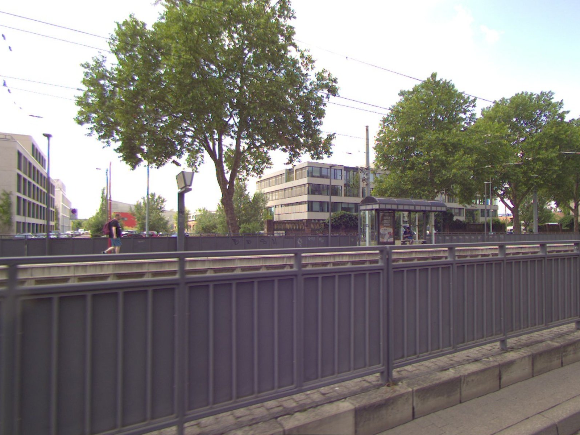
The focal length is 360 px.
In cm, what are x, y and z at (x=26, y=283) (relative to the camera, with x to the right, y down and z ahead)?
(-731, 177, 1037)

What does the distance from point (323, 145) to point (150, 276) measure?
65.2 ft

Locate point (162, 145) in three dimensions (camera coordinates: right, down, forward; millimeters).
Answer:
(-7653, -4216, 22160)

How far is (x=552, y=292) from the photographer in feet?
11.8

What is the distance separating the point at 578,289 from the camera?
3.84 m

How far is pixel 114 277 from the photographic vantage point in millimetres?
11348

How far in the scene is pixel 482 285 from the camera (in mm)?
3079

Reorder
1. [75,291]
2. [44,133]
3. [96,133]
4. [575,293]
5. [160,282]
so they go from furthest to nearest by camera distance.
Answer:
1. [96,133]
2. [44,133]
3. [160,282]
4. [75,291]
5. [575,293]

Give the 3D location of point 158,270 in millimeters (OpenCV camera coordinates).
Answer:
(-4254, 1659, 11914)

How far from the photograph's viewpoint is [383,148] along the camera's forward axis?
116 ft

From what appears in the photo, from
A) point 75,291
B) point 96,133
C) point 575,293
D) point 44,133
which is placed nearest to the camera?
point 575,293

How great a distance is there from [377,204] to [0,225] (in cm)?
5760

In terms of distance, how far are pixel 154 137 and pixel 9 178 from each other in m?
46.3

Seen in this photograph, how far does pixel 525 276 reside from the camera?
3.41 metres

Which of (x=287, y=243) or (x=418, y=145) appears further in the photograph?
(x=418, y=145)

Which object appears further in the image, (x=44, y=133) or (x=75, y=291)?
(x=44, y=133)

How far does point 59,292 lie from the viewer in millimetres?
10057

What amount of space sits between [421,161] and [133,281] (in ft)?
103

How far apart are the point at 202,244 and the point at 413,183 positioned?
2388cm

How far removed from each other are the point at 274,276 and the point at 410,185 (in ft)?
81.5

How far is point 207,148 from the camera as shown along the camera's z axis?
94.3ft

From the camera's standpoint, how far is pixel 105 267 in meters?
11.3
